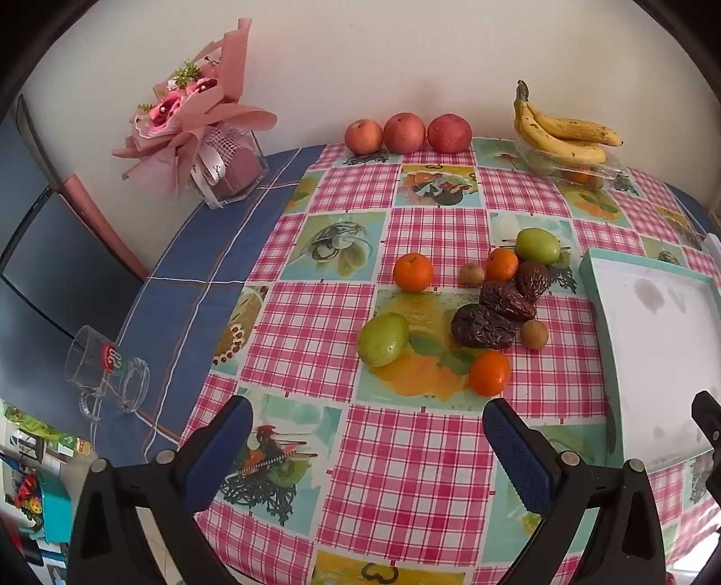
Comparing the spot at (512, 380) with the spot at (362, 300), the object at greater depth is the spot at (362, 300).
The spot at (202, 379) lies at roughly 270 mm from the camera.
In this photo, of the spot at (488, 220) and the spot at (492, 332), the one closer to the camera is the spot at (492, 332).
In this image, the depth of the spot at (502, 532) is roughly 143 mm.
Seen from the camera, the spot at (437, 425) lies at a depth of 202 mm.
